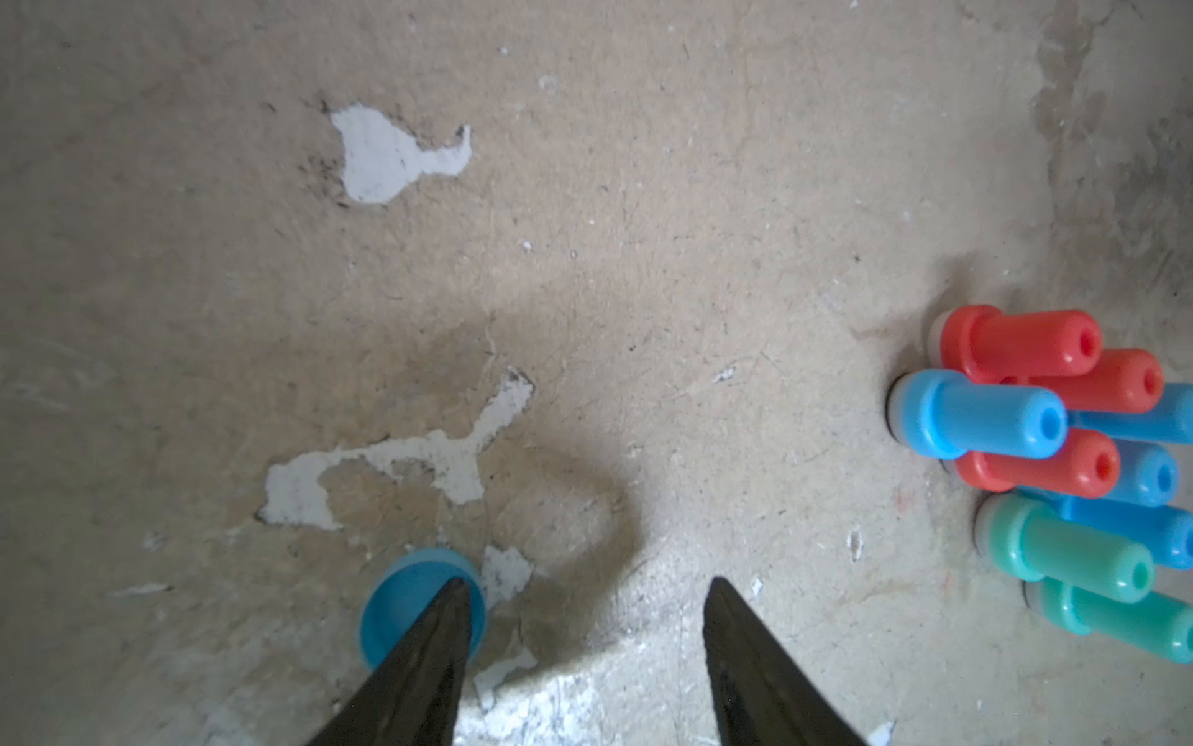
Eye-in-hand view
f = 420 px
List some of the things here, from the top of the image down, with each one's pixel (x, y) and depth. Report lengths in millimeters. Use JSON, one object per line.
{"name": "red plastic bottle", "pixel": [987, 344], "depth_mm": 130}
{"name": "blue plastic bottle", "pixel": [936, 413], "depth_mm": 126}
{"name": "blue plastic cup", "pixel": [409, 585], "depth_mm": 92}

